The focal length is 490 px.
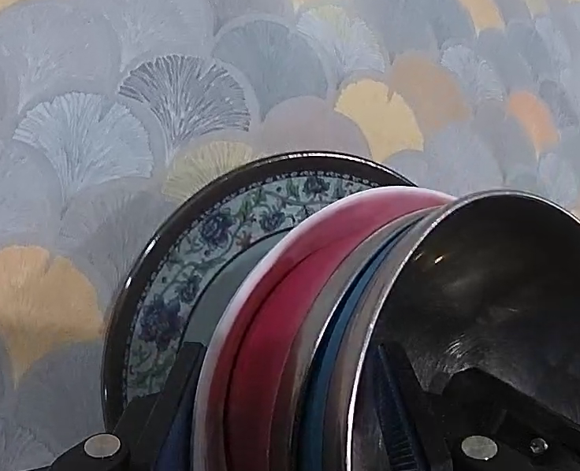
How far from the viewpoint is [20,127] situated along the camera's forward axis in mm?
162

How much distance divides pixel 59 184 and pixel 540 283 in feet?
0.571

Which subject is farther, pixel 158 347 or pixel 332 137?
pixel 332 137

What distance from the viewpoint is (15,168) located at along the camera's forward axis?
0.160 metres

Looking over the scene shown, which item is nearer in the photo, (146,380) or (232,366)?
(232,366)

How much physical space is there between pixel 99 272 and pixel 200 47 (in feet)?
0.347

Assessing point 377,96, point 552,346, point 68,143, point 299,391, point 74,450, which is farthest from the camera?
point 377,96

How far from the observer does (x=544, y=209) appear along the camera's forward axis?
0.402 feet

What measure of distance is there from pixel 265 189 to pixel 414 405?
0.108 m

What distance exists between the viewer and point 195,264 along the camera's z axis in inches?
6.59

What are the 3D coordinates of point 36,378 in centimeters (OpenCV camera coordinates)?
(-9.3, 5.2, 15.4)

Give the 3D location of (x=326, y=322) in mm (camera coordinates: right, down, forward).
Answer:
(8, 19, 104)

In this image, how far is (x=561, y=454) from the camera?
0.101m

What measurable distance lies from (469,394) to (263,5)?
0.193 metres

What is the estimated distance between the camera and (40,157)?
165 mm

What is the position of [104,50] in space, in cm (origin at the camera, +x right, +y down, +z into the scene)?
(-7.7, -7.7, 18.1)

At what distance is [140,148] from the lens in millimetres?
184

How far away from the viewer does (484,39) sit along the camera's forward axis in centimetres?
29.4

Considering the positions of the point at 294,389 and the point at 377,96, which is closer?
the point at 294,389

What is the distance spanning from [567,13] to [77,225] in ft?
1.461

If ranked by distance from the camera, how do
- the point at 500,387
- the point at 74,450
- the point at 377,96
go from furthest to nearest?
the point at 377,96 > the point at 500,387 > the point at 74,450

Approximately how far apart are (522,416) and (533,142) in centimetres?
24.3

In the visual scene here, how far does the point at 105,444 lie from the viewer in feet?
0.252
